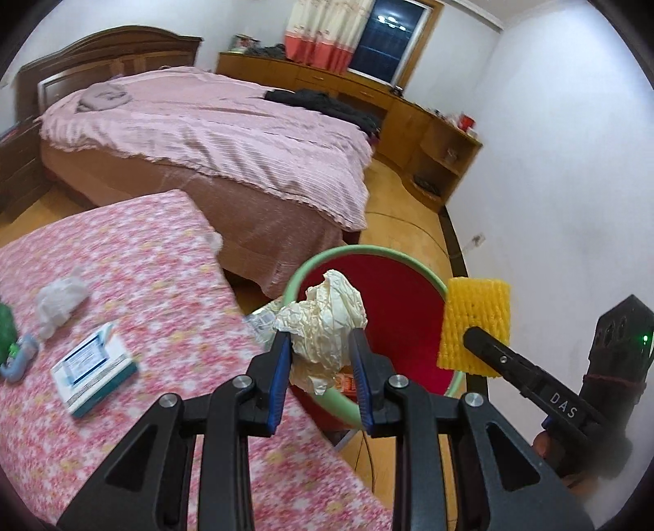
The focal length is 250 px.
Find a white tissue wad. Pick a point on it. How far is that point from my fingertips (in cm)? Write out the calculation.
Where the fingertips would meet: at (323, 335), depth ≈ 13.1 cm
White tissue wad: at (319, 323), depth ≈ 10.6 cm
Ahead = object depth − fingertip depth = 10.6 − 13.1 = -2.5 cm
Right of the fingertips ≈ -0.2 cm
Down from the fingertips ≈ -1.2 cm
Distance = √(ahead² + right² + down²) = √((-2.5)² + (-0.2)² + (-1.2)²) = 2.8 cm
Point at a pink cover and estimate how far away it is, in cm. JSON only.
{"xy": [153, 275], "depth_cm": 23.4}
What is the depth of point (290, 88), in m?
2.335
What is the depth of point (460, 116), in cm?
193.7
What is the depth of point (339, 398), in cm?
19.2
